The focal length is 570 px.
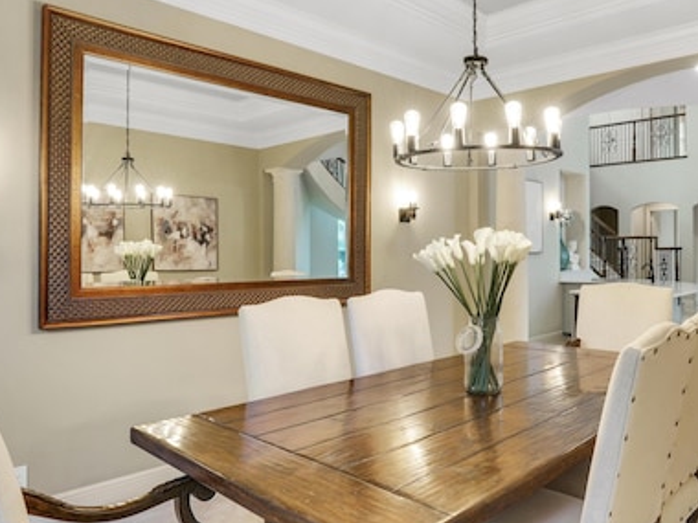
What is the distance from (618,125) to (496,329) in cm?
1231

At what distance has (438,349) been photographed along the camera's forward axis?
15.2ft

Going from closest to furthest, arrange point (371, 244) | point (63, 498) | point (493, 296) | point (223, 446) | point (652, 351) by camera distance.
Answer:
point (652, 351) → point (223, 446) → point (493, 296) → point (63, 498) → point (371, 244)

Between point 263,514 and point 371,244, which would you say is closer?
point 263,514

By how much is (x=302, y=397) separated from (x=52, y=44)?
1996 mm

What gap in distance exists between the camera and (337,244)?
397cm

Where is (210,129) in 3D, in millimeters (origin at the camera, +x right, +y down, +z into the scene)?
(-775, -756, 3382)

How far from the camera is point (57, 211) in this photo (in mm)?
2819

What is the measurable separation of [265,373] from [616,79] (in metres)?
3.22

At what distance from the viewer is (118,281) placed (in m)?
3.03

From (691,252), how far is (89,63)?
12.3 meters

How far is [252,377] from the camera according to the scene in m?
2.33

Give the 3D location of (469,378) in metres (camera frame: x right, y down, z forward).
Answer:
(0.46, 0.44, 2.13)

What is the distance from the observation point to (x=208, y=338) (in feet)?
11.0

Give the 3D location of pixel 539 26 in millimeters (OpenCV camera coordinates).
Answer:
(1267, -1561, 3670)

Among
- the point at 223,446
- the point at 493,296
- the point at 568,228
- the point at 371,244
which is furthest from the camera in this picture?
the point at 568,228

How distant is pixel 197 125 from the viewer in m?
3.34

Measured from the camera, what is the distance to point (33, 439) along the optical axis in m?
2.77

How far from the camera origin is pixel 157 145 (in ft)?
10.4

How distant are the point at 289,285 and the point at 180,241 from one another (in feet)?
2.42

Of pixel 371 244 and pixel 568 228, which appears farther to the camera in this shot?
pixel 568 228

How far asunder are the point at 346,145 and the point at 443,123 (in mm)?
1147
